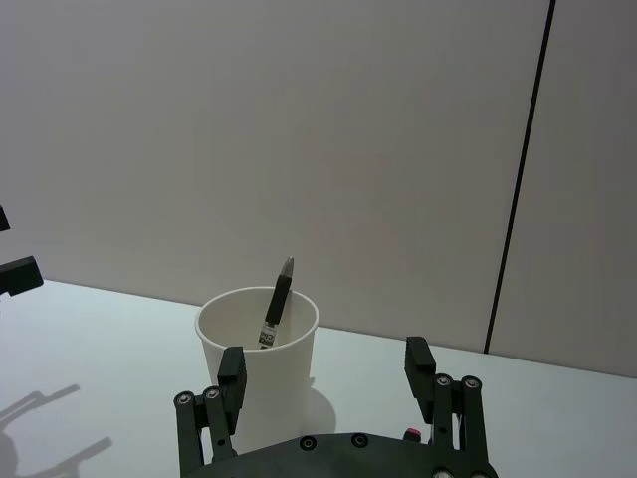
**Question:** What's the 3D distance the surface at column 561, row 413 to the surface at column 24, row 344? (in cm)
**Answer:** about 56.0 cm

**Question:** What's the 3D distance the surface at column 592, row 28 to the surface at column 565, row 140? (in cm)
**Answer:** about 8.7 cm

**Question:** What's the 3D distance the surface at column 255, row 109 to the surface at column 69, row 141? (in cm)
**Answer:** about 25.7 cm

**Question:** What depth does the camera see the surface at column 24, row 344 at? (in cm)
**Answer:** about 43.6 cm

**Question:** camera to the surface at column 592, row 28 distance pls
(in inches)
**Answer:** about 12.1 in

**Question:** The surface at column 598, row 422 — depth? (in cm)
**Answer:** about 34.4 cm

